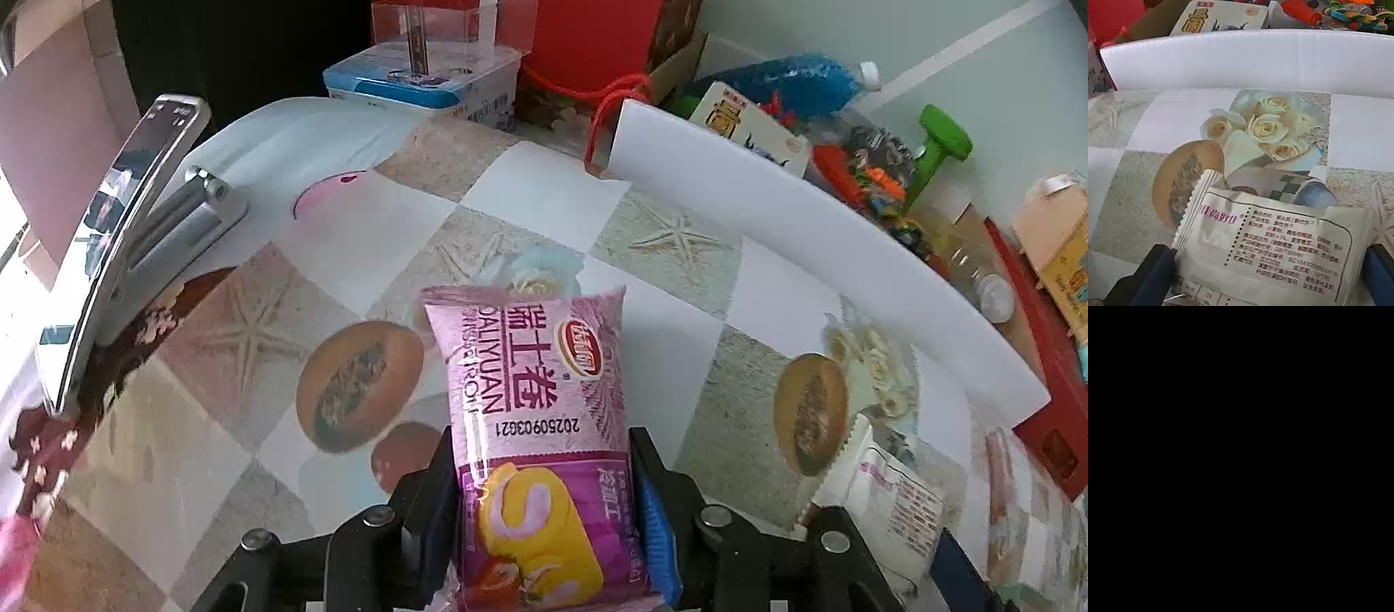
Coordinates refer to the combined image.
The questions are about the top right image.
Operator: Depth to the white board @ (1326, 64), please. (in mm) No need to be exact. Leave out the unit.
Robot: 194
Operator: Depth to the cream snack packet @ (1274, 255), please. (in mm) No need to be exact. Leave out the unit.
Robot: 102
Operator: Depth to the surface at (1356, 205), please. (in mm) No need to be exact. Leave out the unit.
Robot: 126
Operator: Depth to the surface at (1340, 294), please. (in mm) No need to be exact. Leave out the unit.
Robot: 95
